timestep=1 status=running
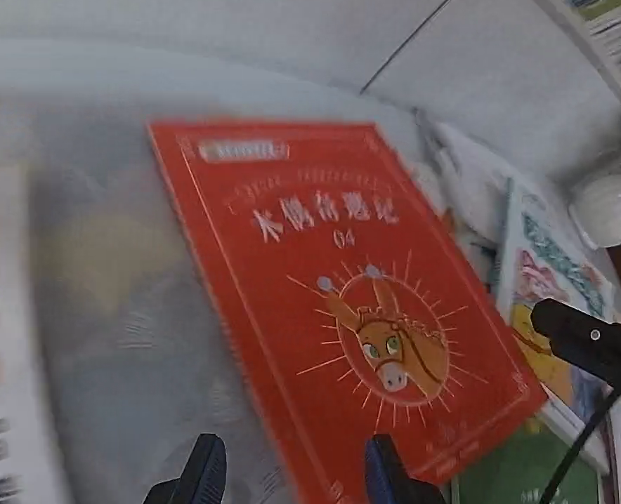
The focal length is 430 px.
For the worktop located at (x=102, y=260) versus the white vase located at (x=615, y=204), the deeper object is the white vase.
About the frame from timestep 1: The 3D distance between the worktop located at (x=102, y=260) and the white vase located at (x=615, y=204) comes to twenty-three inches.
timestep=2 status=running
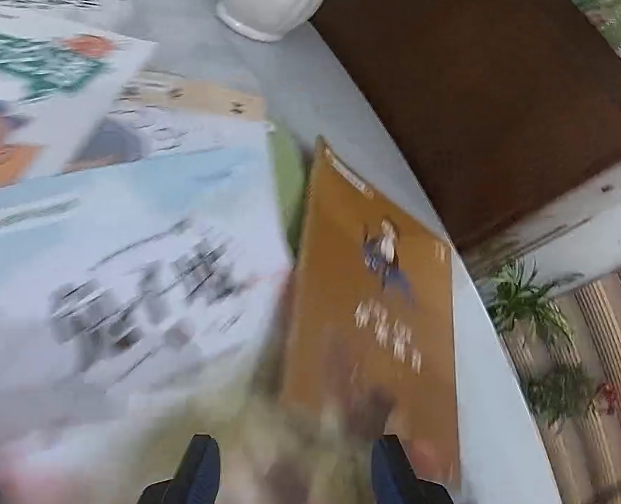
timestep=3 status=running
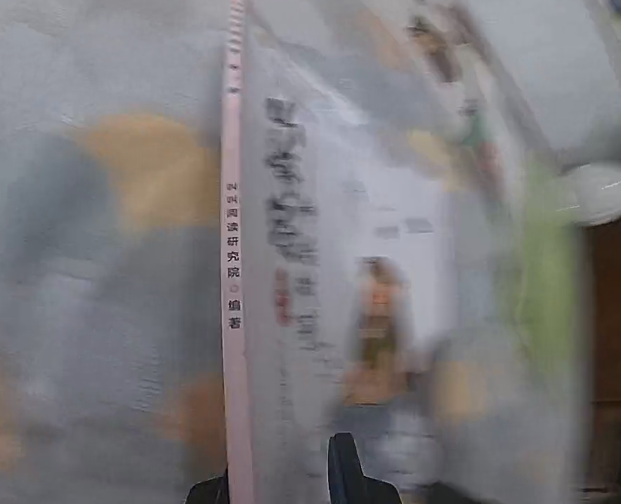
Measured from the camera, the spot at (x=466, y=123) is thirteen inches away.
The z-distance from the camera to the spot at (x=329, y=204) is seven inches.
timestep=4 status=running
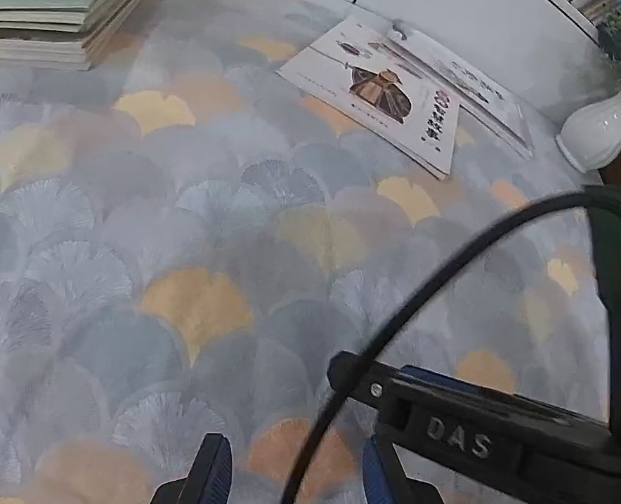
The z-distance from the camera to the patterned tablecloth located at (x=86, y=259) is eight inches.
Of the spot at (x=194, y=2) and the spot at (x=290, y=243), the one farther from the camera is the spot at (x=194, y=2).
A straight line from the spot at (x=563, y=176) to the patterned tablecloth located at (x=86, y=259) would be twenty-two inches long.
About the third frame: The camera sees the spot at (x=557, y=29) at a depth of eighteen inches.
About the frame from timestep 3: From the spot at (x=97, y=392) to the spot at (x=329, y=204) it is four inches.
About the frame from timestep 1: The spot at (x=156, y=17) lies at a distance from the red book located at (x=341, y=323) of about nine inches.
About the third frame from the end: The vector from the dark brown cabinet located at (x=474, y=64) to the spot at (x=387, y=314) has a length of ten inches.
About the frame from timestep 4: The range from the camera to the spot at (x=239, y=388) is eight inches.
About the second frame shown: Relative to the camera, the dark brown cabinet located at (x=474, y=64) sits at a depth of fourteen inches.
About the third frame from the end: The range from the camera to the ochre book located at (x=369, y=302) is eleven inches.
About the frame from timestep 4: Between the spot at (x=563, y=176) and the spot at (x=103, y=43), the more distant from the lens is the spot at (x=563, y=176).
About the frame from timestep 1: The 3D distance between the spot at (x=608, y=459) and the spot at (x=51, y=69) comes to nineteen inches.
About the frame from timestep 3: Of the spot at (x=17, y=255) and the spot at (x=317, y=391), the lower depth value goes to the spot at (x=17, y=255).
